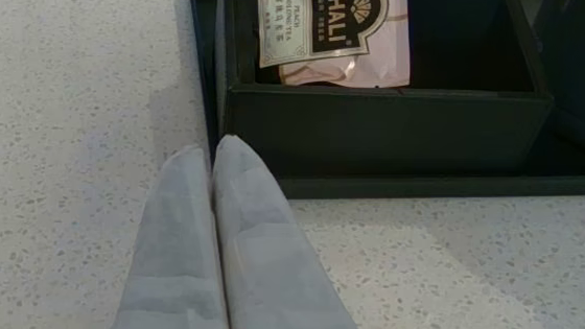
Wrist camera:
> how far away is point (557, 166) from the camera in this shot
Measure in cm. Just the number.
43.4
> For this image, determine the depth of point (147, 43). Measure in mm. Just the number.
484
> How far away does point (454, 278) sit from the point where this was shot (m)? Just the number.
0.361
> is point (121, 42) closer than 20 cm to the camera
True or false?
false
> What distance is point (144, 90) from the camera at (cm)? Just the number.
44.2
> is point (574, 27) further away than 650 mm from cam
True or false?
false
